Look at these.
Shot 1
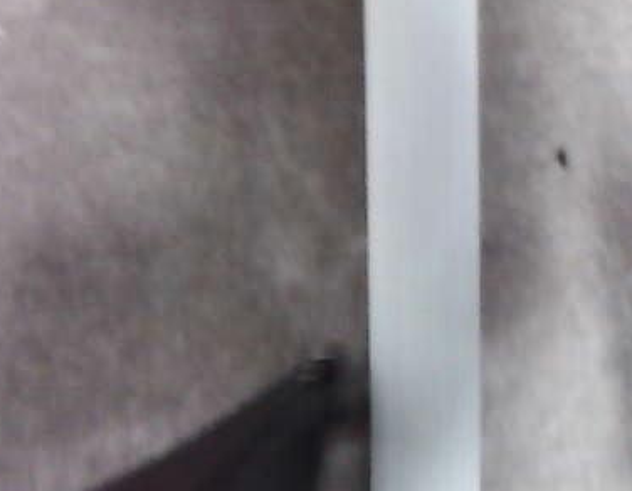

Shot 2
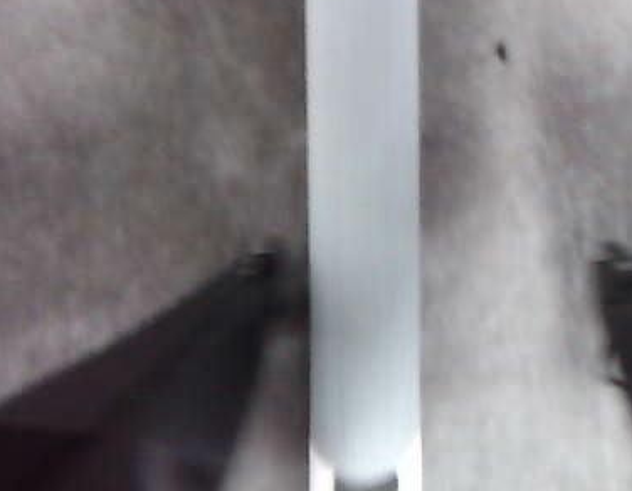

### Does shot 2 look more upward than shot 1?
no

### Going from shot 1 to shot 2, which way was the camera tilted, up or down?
down

